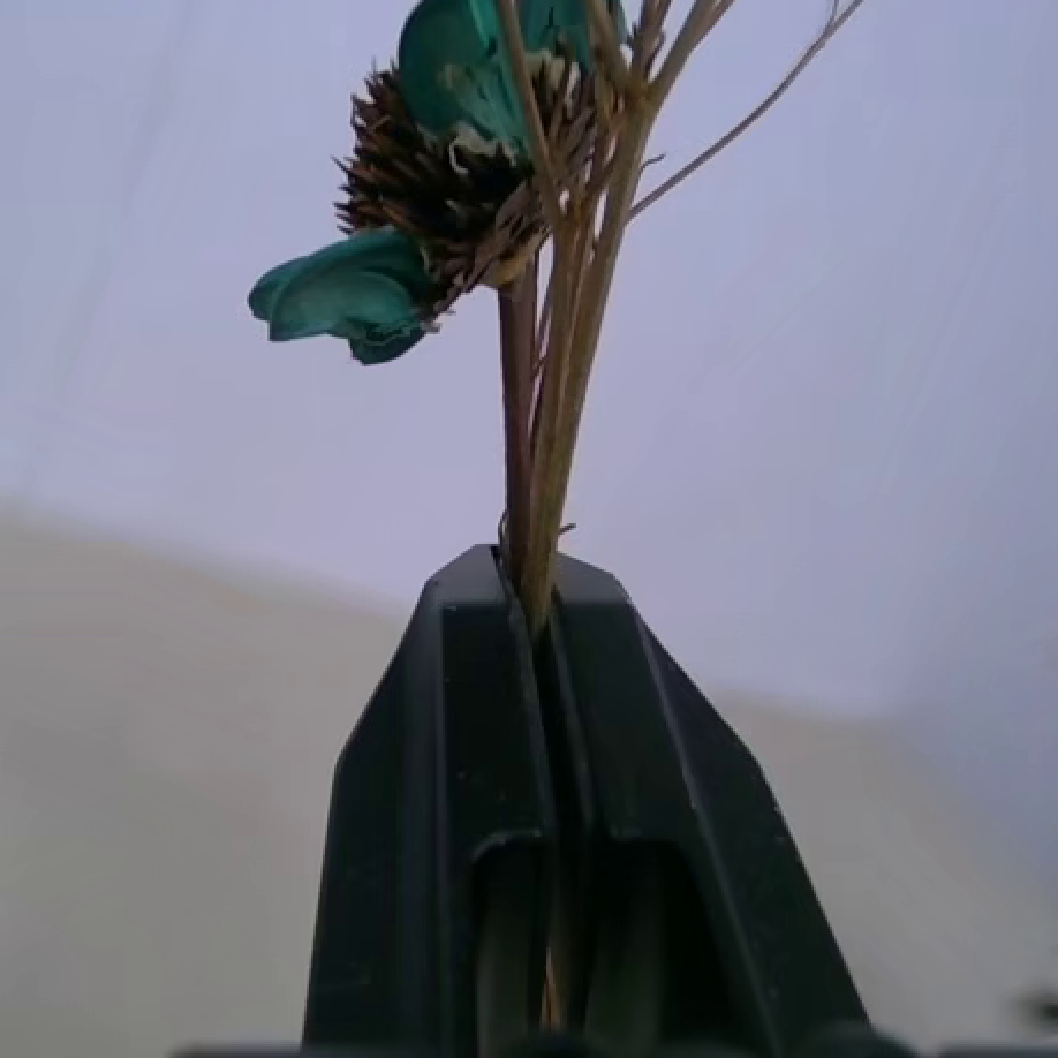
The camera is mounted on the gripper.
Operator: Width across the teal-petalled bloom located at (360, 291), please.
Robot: Best guess: 19 mm.
